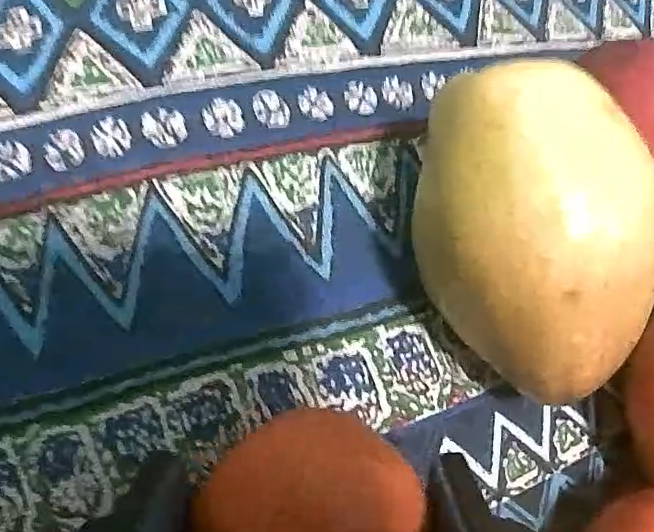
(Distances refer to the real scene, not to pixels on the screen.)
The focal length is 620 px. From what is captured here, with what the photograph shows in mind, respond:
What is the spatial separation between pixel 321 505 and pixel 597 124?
96 mm

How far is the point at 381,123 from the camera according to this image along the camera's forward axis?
17.9 cm

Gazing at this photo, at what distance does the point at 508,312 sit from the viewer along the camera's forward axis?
0.126 meters

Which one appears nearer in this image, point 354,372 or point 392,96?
point 354,372

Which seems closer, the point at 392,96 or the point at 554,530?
the point at 554,530

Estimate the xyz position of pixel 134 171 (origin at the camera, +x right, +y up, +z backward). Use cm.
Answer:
(-4.9, 2.5, -15.1)

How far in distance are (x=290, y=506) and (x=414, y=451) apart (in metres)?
0.058

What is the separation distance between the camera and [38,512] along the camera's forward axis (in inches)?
4.48

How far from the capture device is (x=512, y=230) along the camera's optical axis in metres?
0.120

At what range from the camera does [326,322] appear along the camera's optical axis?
0.503 ft

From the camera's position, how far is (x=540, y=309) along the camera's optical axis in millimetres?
121

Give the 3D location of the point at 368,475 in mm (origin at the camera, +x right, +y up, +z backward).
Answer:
(7, -36, -102)

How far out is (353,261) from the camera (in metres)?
0.162

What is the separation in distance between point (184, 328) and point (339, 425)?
0.161ft

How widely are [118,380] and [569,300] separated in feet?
0.328

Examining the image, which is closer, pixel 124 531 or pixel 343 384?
pixel 124 531

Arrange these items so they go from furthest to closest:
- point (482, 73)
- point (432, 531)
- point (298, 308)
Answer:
point (298, 308) > point (482, 73) > point (432, 531)

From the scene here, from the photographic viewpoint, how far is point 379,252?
0.541 feet

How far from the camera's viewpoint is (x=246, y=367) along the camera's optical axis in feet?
0.469

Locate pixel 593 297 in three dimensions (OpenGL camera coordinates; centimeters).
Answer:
(5.6, -0.6, -11.9)

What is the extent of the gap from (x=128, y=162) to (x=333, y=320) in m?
0.067

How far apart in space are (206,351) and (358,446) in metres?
0.050

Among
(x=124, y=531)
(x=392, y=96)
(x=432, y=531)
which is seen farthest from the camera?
(x=392, y=96)
